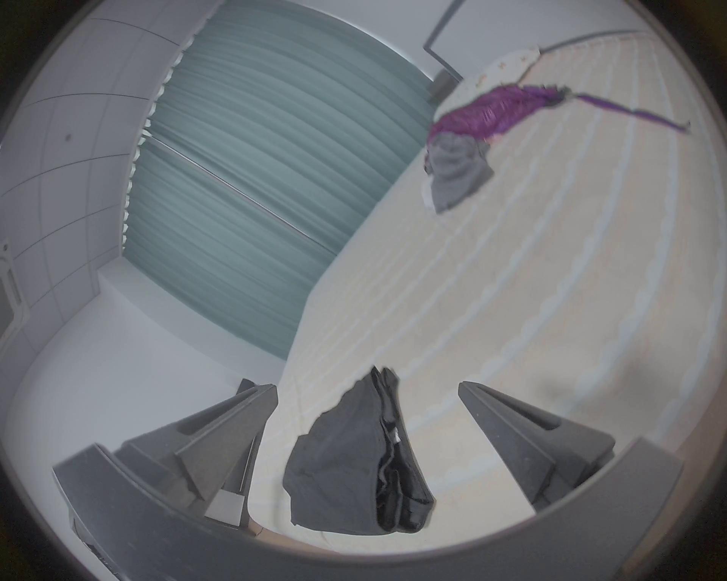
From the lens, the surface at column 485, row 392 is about 7.1 cm away.
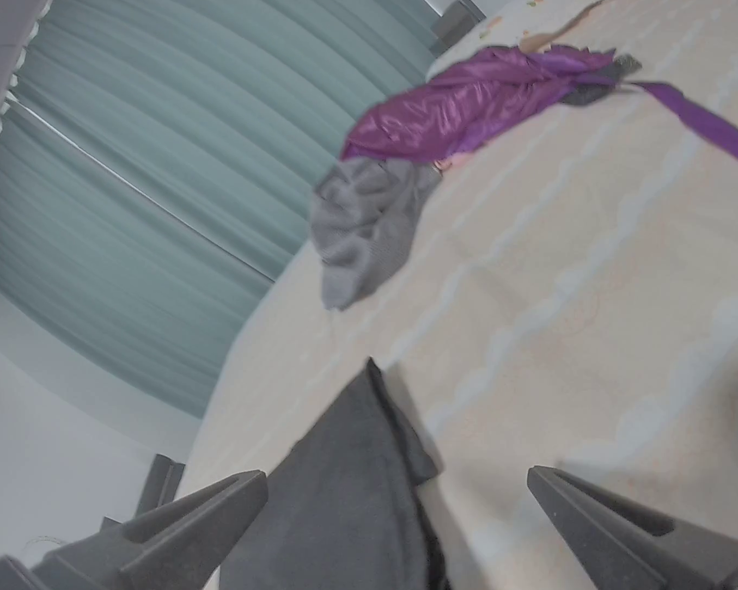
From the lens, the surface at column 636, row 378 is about 7.9 cm away.
